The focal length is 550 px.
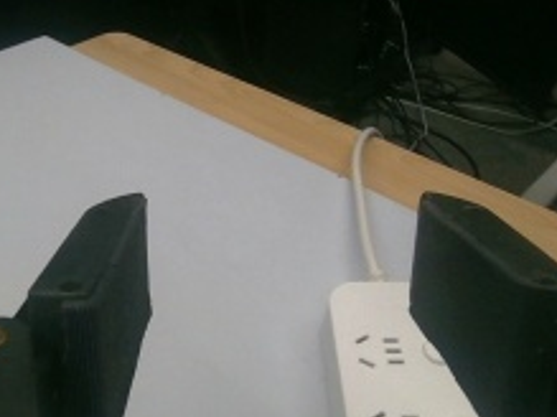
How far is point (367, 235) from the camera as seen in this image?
36.2cm

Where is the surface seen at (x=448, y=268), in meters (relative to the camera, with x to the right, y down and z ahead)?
(0.027, 0.009, 0.091)

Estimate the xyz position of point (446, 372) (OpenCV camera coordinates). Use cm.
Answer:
(7.9, 7.8, 27.1)

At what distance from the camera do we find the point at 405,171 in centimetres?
48.2

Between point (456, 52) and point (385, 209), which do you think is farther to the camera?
point (456, 52)

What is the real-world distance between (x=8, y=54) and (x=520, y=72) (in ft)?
4.324

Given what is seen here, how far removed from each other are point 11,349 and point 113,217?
32 mm

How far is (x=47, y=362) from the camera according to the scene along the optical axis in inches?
2.58

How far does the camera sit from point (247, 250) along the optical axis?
0.369 metres

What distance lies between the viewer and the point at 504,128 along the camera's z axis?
189.1 cm

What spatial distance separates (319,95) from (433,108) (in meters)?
0.468

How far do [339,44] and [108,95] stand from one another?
124.4cm

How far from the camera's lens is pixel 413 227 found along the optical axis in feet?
1.302

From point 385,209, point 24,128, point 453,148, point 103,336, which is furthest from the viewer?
point 453,148

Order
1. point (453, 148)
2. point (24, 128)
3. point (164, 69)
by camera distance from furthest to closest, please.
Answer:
point (453, 148), point (164, 69), point (24, 128)

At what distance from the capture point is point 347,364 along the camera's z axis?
0.888ft

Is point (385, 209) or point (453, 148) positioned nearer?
point (385, 209)

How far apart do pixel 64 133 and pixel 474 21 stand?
1541mm

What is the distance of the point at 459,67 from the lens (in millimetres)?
2205

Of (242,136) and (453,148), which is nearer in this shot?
(242,136)

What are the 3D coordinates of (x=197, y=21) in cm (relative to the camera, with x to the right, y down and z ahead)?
(-22.1, -50.6, 147.2)

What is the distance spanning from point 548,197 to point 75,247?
1.636 meters

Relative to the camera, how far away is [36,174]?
16.39 inches
